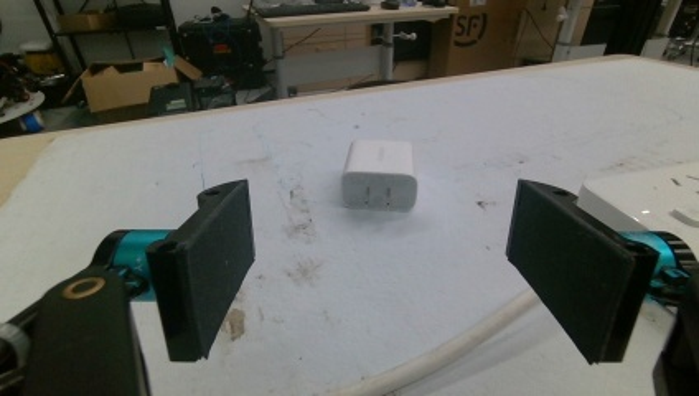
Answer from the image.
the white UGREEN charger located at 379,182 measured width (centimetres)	4
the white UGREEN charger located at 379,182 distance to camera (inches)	9
